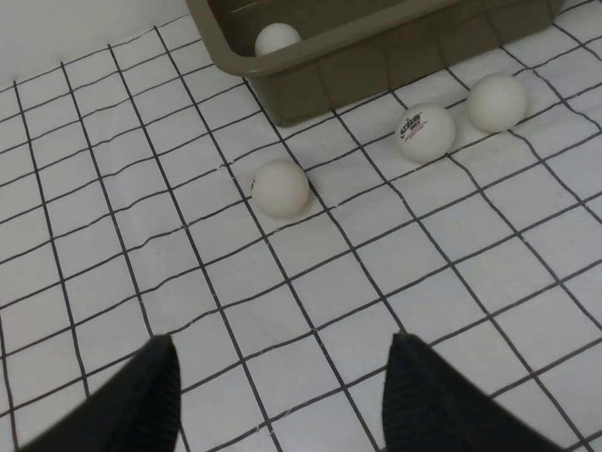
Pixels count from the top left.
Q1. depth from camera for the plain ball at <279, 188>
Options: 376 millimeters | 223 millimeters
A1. 376 millimeters

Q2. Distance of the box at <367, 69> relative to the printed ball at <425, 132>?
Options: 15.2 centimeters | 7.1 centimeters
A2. 7.1 centimeters

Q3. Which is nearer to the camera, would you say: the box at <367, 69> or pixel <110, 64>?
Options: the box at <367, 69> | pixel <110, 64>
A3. the box at <367, 69>

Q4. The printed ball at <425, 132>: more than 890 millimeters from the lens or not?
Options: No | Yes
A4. No

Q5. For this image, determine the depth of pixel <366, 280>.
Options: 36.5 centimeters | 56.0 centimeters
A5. 36.5 centimeters

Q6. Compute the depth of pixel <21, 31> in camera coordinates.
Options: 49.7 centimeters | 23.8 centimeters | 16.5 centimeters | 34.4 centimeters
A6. 49.7 centimeters

